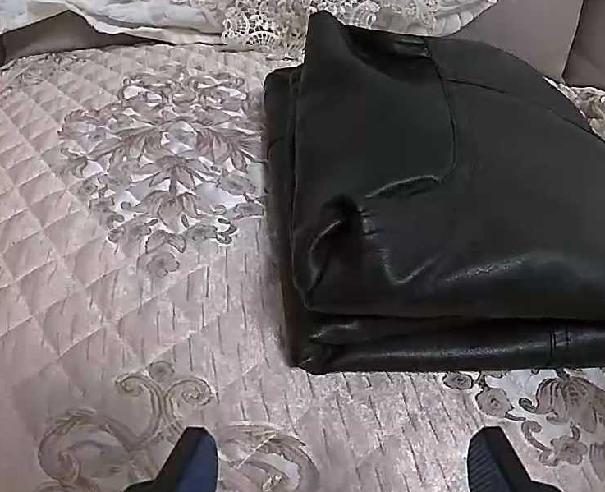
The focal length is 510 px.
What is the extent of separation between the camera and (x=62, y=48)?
20.34 inches

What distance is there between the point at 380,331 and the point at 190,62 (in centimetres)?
37.8

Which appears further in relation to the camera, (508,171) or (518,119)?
(518,119)

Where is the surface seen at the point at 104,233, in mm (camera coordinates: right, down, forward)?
(-112, -9, 272)

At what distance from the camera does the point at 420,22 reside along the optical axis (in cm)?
48.7

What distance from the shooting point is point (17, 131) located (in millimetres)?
367

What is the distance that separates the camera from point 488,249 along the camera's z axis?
7.34 inches

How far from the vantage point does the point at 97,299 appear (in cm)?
23.6

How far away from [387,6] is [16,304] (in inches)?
17.27

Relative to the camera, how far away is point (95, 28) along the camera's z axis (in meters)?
0.49

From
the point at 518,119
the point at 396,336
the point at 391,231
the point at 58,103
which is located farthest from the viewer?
the point at 58,103

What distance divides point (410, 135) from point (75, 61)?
0.42m

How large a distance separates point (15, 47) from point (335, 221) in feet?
1.81

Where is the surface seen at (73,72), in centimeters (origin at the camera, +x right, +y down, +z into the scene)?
(-23.5, -18.1, 46.0)

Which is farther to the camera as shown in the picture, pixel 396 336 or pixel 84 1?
pixel 84 1

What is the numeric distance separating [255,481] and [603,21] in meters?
0.64

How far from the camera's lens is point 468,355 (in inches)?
8.11

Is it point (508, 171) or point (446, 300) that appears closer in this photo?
point (446, 300)

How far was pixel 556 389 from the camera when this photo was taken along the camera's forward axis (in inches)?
8.12

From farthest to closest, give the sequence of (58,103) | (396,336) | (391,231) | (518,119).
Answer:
1. (58,103)
2. (518,119)
3. (396,336)
4. (391,231)

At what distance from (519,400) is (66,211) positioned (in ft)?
0.89

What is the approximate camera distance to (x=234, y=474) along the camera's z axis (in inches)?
6.85

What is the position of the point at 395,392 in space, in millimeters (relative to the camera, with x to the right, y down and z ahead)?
(39, 62, 205)
